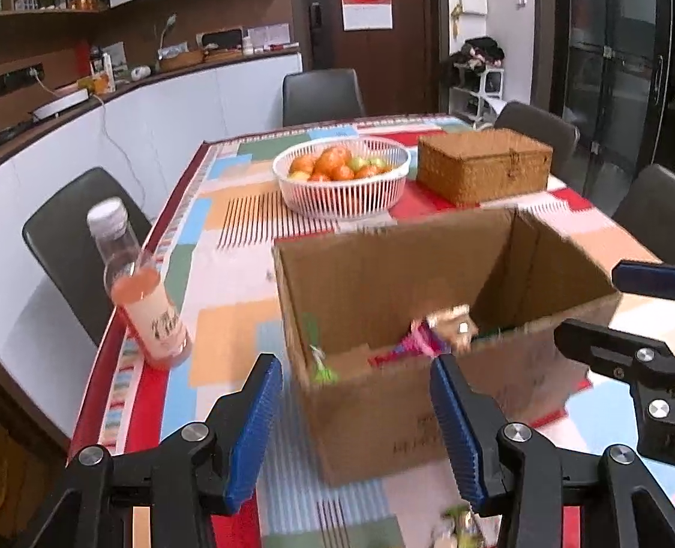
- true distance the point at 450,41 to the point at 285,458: 252 centimeters.
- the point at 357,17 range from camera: 199 centimeters.
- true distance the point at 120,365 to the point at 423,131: 100 centimeters.
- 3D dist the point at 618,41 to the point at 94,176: 205 centimeters.
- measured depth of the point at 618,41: 103 centimeters.
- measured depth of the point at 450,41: 199 centimeters.
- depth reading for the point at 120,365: 39 centimeters.
